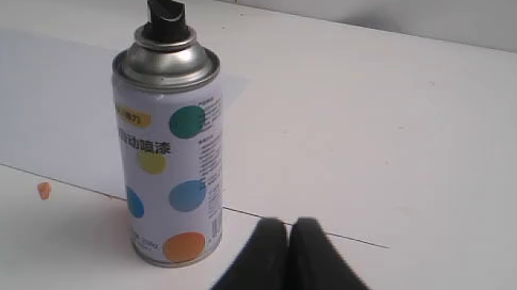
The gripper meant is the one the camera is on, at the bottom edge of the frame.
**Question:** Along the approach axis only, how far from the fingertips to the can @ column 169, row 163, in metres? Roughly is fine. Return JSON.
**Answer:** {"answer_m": 0.17}

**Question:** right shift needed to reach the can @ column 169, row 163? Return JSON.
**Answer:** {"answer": false}

